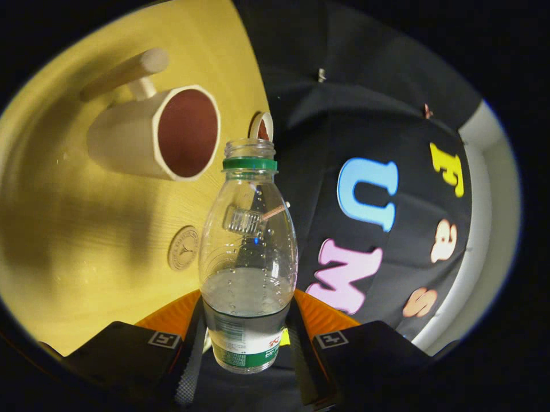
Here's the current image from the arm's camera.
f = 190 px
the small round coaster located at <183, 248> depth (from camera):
0.287 metres
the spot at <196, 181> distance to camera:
0.323 metres
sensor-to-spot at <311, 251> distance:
0.705 metres
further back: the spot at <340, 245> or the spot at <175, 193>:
the spot at <340, 245>
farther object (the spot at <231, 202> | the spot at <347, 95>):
the spot at <347, 95>
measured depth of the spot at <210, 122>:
0.164 metres
